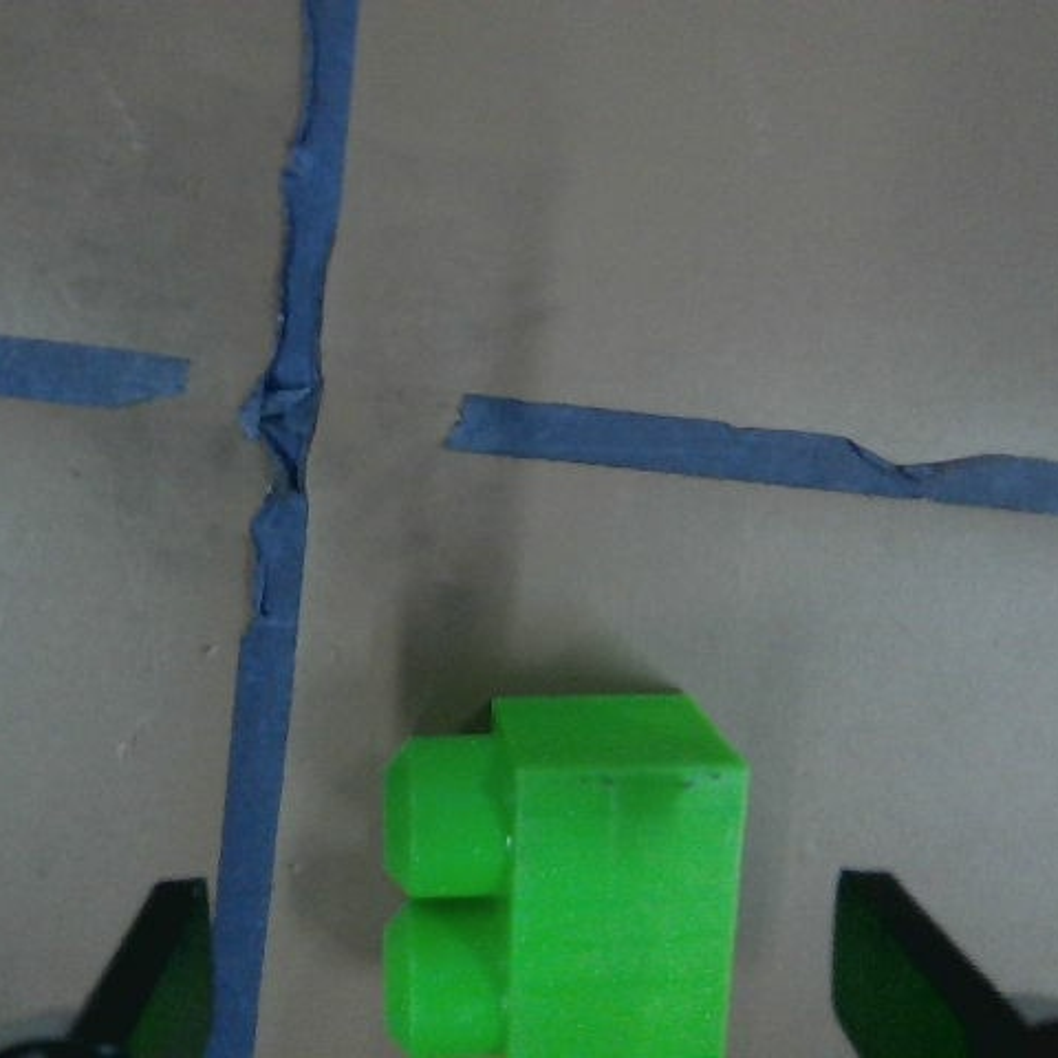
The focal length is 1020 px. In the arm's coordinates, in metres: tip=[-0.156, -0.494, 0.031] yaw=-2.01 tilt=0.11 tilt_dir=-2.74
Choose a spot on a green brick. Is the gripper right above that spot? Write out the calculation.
Green brick: pixel (613, 882)
Going straight down, the gripper lands at: (516, 899)
Error right in the picture ≈ 0.016 m
Error up in the picture ≈ 0.002 m
Picture right, in the arm's axes = (cos(yaw), sin(yaw)) = (cos(-2.01), sin(-2.01)) = (-0.425, -0.905)
Picture up, in the arm's axes = (-sin(yaw), cos(yaw)) = (0.905, -0.425)
Move = error right · picture right + error up · picture up = 0.016 · (-0.425, -0.905) + 0.002 · (0.905, -0.425) = (-0.005, -0.015) m
Goal = tip + move = (-0.156, -0.494) + (-0.005, -0.015) = (-0.161, -0.509) m
Distance to move = √((-0.005)² + (-0.015)²) = 0.016 m
Lined up (within 0.02 m)? 0.016 < 0.02, so yes
